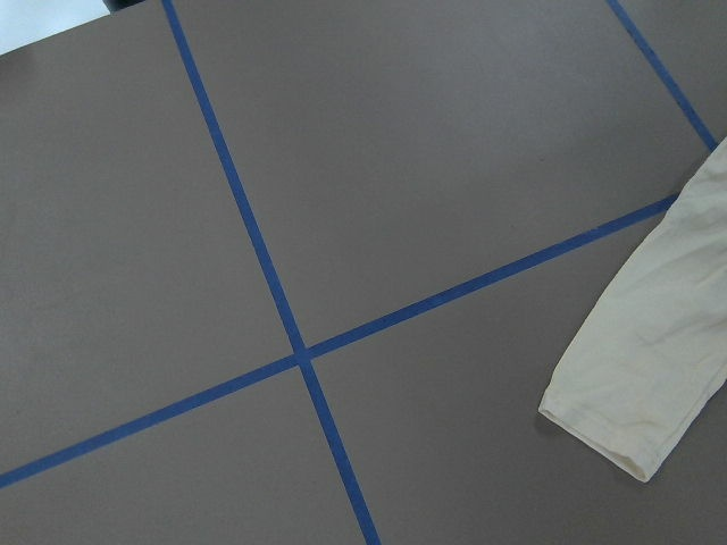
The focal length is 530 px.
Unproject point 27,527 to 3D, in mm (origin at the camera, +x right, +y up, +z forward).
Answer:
(-256, -192, 400)

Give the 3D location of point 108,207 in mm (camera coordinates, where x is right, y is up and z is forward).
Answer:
(-227, 61, 470)

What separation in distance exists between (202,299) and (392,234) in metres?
0.169

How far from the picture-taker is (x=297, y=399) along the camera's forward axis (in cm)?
41.8

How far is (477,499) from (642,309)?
199mm

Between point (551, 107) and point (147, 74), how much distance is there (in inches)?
15.03

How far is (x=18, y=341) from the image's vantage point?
17.32 inches

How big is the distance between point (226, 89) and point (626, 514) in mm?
490

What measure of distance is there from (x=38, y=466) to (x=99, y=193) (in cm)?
23.2

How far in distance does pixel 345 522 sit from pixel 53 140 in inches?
16.78

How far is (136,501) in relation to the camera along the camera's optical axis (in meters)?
0.402

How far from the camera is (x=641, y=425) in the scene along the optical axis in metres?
0.398

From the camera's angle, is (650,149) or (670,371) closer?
(670,371)

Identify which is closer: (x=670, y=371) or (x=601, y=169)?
(x=670, y=371)

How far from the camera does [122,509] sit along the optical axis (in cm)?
40.1

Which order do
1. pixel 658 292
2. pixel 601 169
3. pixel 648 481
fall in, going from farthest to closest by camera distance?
pixel 601 169, pixel 658 292, pixel 648 481

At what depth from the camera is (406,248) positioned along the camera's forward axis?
1.475 ft

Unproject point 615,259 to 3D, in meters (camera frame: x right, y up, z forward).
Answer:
(0.209, 0.014, 0.440)

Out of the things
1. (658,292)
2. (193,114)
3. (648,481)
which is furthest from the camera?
(193,114)

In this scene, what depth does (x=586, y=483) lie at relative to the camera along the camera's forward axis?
1.292 feet

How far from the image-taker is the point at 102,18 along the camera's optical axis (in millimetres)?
527

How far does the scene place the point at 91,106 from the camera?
0.499 metres

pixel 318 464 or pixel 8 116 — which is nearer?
pixel 318 464
